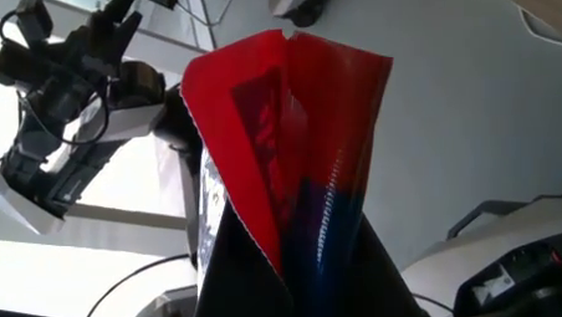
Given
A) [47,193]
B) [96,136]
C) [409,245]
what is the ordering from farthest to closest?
[409,245]
[47,193]
[96,136]

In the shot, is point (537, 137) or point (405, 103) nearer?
point (537, 137)

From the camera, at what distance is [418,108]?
4.870 ft

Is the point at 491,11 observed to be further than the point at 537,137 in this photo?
Yes

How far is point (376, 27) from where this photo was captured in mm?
1757

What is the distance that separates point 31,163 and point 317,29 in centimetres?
174.9

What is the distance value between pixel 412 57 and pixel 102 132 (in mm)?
1299

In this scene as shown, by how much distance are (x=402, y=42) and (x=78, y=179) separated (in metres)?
1.36

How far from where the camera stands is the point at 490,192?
3.952 feet

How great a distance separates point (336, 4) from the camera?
203.2 cm

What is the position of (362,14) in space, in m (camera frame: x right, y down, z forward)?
(0.360, -0.644, 1.854)

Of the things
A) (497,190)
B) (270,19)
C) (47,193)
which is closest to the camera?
(47,193)

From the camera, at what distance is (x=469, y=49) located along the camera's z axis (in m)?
1.36

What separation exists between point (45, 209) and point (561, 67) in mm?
1255

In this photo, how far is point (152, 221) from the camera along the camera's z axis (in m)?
1.91

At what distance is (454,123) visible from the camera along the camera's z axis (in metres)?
1.35

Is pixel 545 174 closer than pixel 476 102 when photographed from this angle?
Yes

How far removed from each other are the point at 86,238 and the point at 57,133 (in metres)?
1.38

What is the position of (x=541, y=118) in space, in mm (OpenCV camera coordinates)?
(682, -105, 1129)

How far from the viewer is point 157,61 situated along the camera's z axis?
2.96 m

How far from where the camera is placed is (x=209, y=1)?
3.52 metres

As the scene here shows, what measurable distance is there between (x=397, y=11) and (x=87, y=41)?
1440 mm

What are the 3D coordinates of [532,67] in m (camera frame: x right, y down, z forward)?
(0.690, -0.250, 1.182)
